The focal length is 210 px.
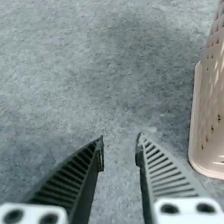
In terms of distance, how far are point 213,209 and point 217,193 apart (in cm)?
12.5

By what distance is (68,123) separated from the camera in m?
0.232

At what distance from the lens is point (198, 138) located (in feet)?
0.629

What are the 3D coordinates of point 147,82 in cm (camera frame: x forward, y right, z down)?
(25.1, 4.1, -3.4)

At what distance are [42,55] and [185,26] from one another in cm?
19.9

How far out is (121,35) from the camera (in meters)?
0.298

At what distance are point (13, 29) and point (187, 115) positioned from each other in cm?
28.1

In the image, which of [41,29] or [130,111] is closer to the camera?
[130,111]

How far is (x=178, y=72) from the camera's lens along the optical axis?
0.255 meters

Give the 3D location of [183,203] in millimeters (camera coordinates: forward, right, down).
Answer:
(76, 25, 32)

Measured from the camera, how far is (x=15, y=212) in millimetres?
75

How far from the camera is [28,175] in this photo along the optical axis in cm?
20.5

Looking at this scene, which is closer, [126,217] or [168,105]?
[126,217]

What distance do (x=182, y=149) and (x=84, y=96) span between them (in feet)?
0.397

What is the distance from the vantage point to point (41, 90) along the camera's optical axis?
260mm

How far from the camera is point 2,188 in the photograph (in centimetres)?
20.1

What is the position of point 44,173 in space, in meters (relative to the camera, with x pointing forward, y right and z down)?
(0.205, -0.063, 0.058)

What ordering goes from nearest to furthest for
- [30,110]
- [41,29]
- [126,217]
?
[126,217]
[30,110]
[41,29]

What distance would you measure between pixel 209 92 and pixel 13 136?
0.196 metres

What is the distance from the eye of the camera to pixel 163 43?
0.283 meters

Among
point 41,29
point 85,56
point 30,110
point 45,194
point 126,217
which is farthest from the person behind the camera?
point 41,29

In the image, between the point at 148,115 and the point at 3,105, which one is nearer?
the point at 148,115

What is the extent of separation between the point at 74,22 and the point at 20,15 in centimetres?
9.5
